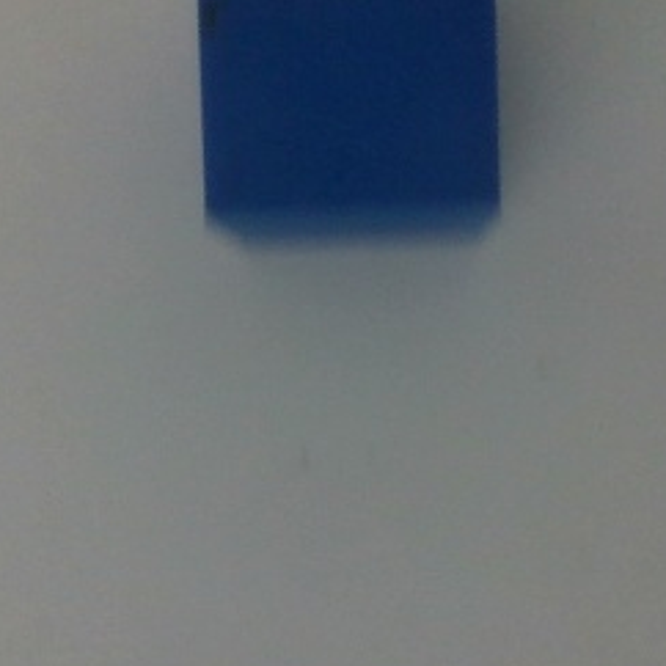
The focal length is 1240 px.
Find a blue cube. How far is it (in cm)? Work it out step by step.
Position in the image: (350, 70)
Edge pixels: (201, 76), (496, 69)
Span in pixels = √((496 - 201)² + (76 - 69)²) = 295 px
Real span ≈ 5.0 cm
Distance = focal length · real span / span in pixels = 1240 · 5.0 / 295 = 21.0 cm
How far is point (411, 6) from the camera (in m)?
0.212
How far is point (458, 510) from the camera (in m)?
0.262
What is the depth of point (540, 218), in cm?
26.0
